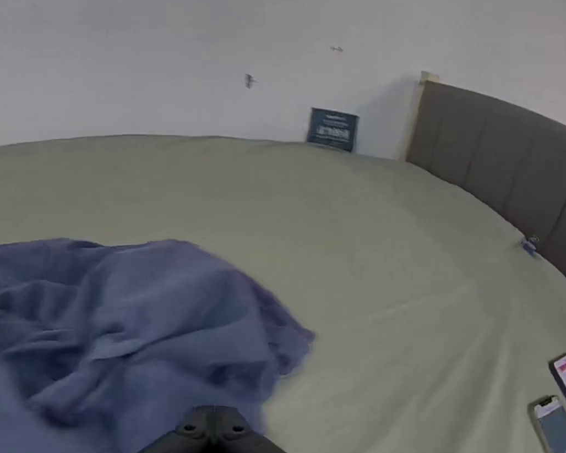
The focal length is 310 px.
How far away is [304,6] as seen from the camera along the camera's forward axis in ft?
2.799

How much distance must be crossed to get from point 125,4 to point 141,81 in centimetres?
25.4

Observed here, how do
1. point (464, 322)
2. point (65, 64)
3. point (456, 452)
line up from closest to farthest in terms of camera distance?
point (456, 452) < point (464, 322) < point (65, 64)

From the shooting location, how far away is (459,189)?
29.78 inches

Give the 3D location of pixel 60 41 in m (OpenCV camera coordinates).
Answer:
(-0.613, -0.589, 0.670)

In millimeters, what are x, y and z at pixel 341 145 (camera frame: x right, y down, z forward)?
(218, -296, 1117)

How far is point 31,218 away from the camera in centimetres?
33.9

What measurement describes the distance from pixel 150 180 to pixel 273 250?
0.285 meters

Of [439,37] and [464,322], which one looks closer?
[464,322]

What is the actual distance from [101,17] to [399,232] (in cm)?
95.5

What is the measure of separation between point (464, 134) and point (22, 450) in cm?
96.6

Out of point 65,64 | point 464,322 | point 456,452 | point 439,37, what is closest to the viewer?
point 456,452

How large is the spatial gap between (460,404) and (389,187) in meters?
0.545

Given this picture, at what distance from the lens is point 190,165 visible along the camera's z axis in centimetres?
62.4

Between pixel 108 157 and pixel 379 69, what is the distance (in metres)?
0.928

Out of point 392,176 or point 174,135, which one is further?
point 174,135

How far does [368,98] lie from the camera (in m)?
1.060

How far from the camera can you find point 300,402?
208 mm

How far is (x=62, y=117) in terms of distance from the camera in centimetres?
77.5

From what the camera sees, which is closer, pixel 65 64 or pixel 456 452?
pixel 456 452

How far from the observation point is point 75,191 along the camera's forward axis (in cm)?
43.4

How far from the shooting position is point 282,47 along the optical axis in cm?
90.0

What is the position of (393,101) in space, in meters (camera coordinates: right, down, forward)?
(0.424, -0.469, 1.088)
